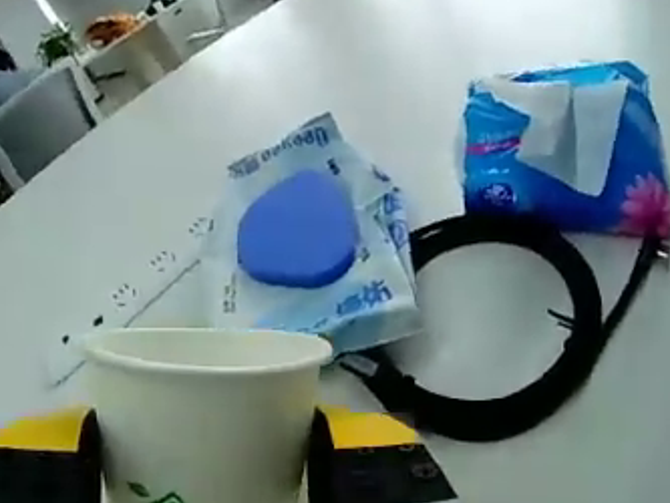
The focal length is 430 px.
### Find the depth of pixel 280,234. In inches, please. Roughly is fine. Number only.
11

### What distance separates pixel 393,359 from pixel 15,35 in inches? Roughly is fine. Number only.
225

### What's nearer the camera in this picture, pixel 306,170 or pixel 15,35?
pixel 306,170

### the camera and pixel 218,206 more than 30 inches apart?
no

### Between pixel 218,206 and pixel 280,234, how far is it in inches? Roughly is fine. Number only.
3

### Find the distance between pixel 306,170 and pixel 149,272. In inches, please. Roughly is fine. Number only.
6

